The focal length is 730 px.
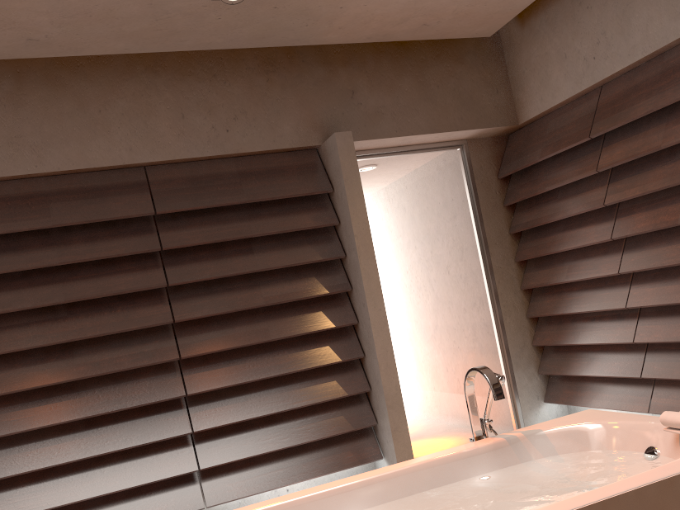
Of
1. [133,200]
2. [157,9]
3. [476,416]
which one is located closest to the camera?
[476,416]

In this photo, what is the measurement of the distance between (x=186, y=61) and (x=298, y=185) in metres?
0.91

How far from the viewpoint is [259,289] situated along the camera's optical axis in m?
3.99

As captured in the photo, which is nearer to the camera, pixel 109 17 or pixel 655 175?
pixel 109 17

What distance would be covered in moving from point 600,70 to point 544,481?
8.27 feet

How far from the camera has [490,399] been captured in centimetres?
262

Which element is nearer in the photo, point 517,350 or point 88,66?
point 88,66

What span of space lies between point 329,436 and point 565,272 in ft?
5.64

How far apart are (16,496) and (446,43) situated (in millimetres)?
3470

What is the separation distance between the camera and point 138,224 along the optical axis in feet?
12.7

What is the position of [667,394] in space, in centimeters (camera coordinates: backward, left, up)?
(-376, -171, -73)

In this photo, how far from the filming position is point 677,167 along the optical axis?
3.45 m

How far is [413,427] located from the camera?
4.49 metres

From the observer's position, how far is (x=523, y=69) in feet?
14.9

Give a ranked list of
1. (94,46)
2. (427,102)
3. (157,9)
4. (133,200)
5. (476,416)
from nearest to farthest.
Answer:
(476,416), (157,9), (94,46), (133,200), (427,102)

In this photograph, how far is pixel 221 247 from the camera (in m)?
3.99

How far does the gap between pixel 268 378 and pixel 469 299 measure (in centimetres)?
151

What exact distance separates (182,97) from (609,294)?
8.54 ft

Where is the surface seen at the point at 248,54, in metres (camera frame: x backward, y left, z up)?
(-4.17, 0.52, 1.13)

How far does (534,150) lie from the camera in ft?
14.8

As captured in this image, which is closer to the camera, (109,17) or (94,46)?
(109,17)

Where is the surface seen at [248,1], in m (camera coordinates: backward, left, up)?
(-3.35, 0.41, 1.16)

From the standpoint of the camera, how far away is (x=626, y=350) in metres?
4.04
